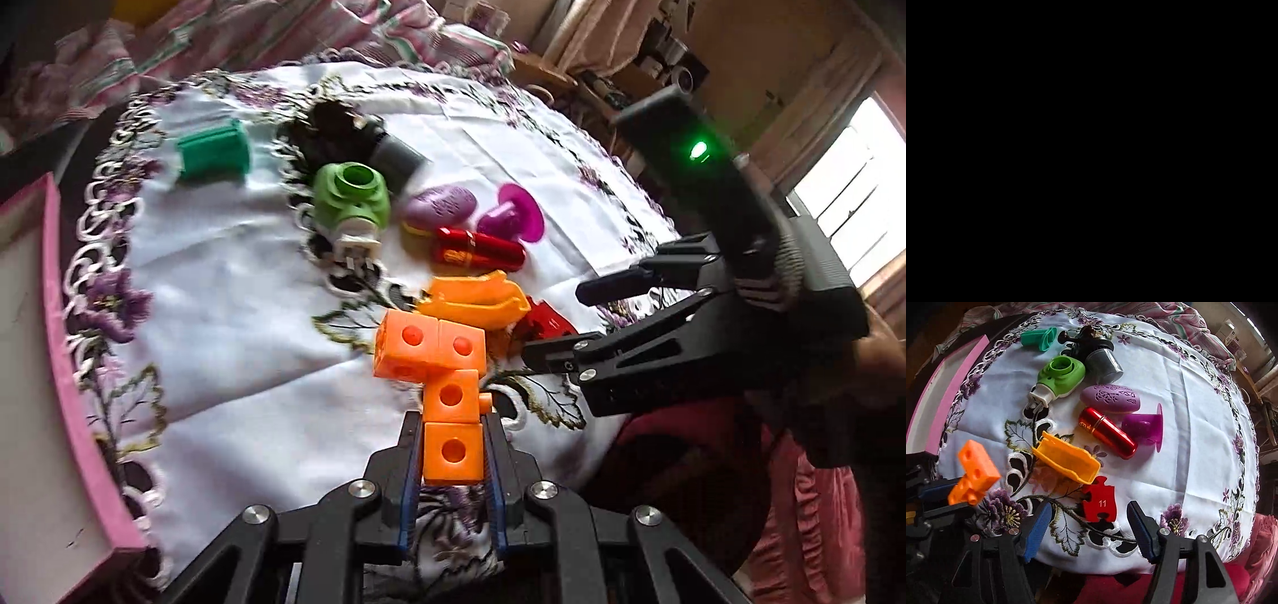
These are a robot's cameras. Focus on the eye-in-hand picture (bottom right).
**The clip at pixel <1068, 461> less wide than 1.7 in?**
yes

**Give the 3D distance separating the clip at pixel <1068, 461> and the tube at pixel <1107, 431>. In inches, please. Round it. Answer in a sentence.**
I'd say 2 in.

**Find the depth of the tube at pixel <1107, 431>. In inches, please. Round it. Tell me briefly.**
Approximately 6 in.

